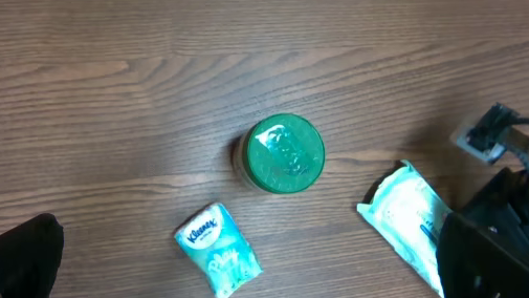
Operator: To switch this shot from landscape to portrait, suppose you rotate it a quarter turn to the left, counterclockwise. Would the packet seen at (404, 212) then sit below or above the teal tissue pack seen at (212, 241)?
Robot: Above.
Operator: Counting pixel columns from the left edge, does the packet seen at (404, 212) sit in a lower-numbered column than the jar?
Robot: No.
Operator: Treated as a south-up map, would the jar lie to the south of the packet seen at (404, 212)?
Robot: Yes.
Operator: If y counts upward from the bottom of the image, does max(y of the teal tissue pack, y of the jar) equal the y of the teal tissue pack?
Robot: No.
